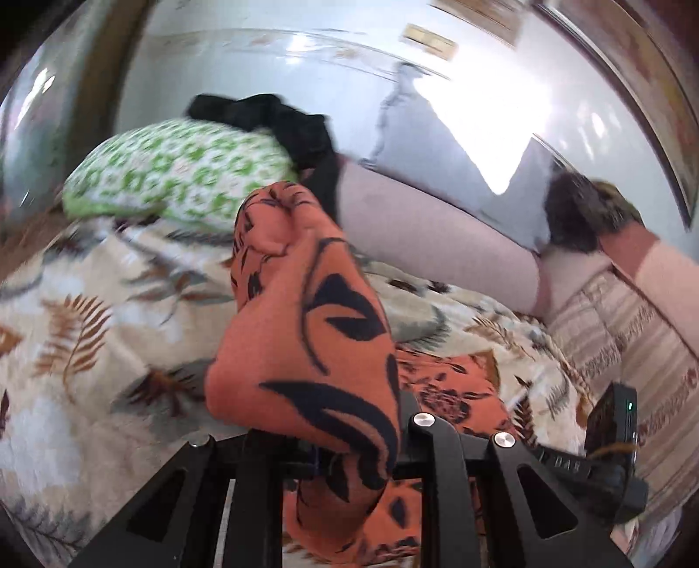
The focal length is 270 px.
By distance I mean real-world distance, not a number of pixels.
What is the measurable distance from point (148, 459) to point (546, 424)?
1.929 feet

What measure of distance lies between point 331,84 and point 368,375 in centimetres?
89.2

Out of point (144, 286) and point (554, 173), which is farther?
point (554, 173)

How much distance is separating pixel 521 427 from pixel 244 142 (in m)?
0.720

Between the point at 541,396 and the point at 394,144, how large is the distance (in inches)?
27.80

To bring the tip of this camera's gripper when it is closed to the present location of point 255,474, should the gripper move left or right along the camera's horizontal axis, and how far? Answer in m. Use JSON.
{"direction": "left", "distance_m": 0.023}

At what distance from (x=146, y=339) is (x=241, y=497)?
0.284 m

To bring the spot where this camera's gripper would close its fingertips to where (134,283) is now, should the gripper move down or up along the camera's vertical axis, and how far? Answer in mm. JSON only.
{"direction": "up", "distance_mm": 59}

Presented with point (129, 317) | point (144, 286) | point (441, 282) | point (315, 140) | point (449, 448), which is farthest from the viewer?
point (441, 282)

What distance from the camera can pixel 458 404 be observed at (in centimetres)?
31.0

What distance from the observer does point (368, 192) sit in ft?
1.913

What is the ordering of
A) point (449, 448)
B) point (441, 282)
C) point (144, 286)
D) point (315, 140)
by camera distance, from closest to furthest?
point (449, 448)
point (144, 286)
point (315, 140)
point (441, 282)

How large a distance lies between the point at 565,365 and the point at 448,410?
54.3cm

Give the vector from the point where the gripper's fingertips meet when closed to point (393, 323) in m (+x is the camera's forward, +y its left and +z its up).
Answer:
(0.322, -0.078, -0.005)

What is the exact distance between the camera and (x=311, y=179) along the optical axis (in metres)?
0.561

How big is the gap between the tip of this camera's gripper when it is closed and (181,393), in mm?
195

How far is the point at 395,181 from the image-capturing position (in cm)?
64.7

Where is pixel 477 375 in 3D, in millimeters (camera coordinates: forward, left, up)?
(362, -196, -114)

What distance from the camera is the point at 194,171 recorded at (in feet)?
1.204

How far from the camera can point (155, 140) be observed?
33.5 cm

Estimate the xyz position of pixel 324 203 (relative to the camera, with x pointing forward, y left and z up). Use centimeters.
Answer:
(55.0, 5.2, 20.8)

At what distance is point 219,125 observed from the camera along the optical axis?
0.422m

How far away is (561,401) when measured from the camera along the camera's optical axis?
43.5 cm

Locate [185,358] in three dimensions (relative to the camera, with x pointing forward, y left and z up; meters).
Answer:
(0.252, 0.180, -0.063)

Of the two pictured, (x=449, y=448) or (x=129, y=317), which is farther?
(x=129, y=317)

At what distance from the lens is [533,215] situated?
2.266 ft
